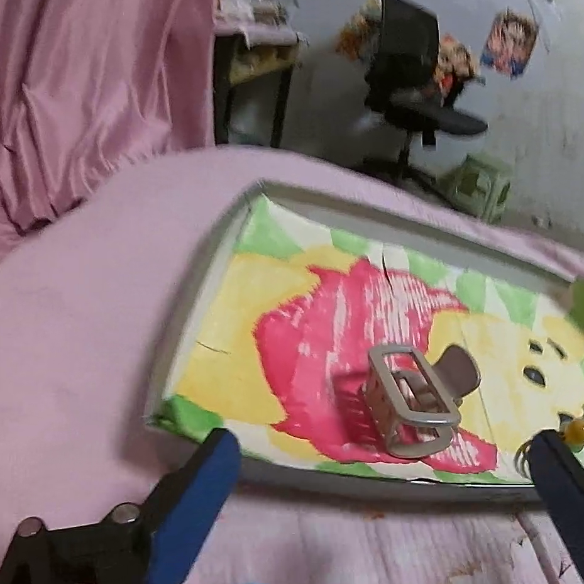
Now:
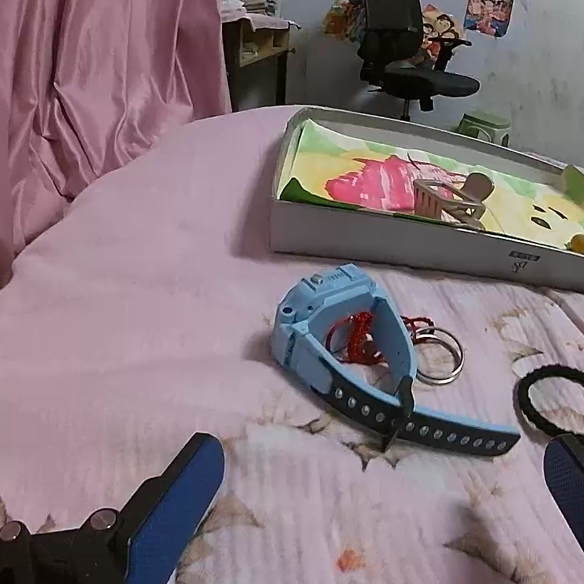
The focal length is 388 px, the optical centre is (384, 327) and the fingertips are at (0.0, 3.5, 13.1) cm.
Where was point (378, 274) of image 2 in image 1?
[295, 518]
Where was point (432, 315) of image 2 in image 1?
out of view
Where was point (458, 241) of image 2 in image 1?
[407, 489]
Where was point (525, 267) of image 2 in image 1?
[499, 500]
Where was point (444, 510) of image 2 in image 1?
out of view
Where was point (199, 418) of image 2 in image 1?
out of view
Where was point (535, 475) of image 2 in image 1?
out of view
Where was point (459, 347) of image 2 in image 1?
out of view
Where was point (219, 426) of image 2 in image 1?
out of view
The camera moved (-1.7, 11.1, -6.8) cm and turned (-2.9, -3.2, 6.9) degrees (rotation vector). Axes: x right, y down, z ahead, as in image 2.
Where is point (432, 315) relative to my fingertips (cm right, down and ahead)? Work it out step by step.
Same point in image 1: out of view, so can't triangulate
Depth by eye: about 21.0 cm
Right of the camera = (x - centre x) * depth / focal length = (432 - 384) * 21.0 / 388 = 2.6 cm
Down from the camera = (y - centre y) * depth / focal length = (315 - 327) * 21.0 / 388 = -0.6 cm
Offset = (right, down, depth) - fingertips = (2.6, -0.6, 21.0) - (0.0, 3.5, 13.1) = (2.6, -4.1, 7.9) cm
Between the fingers? no
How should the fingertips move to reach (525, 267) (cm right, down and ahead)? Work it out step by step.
Same point in image 1: (499, 500)
Lens distortion: too large to triangulate
Depth by eye: about 24.7 cm
Right of the camera: about 9.5 cm
Down from the camera: about -4.1 cm
Offset = (right, down, depth) - fingertips = (9.5, -4.1, 24.7) - (0.0, 3.5, 13.1) = (9.5, -7.6, 11.6) cm
Between the fingers? no
